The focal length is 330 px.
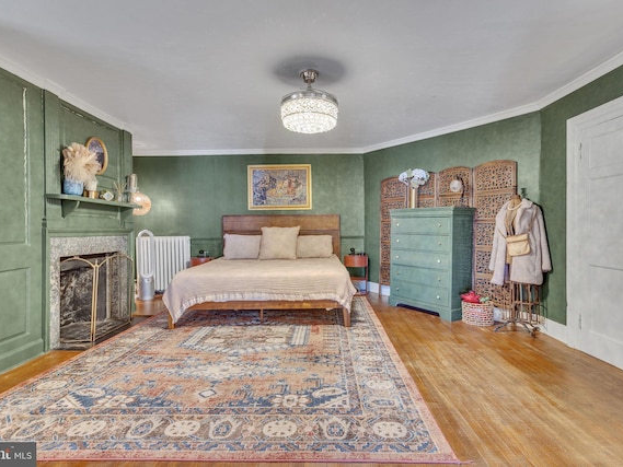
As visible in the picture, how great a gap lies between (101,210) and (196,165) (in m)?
2.19

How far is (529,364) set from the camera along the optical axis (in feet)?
8.99

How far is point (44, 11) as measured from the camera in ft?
6.74

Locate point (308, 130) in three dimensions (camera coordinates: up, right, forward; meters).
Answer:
(0.97, -0.03, 3.08)

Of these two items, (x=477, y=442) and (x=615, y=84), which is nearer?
(x=477, y=442)

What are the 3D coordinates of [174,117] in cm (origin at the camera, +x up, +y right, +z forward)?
(147, -173, 414)

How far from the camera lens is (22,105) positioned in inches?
114

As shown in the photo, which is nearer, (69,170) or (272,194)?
(69,170)

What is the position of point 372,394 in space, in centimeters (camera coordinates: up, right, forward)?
(-108, 41, 220)

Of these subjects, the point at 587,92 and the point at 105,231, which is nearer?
the point at 587,92

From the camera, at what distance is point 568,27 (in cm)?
228

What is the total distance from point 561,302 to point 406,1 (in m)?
3.21

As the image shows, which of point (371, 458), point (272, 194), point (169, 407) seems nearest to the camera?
point (371, 458)

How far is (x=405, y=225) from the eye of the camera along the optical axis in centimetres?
463

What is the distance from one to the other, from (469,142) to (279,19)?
3.26 metres

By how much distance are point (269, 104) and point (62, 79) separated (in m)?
1.97

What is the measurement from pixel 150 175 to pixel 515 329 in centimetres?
604

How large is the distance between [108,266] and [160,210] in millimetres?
1844

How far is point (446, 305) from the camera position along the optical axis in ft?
13.4

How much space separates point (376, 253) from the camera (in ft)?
18.6

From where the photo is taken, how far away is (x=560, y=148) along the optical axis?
338 cm

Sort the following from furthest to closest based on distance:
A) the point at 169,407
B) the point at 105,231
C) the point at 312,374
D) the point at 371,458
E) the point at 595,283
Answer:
1. the point at 105,231
2. the point at 595,283
3. the point at 312,374
4. the point at 169,407
5. the point at 371,458

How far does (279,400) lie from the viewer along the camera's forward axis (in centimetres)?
212
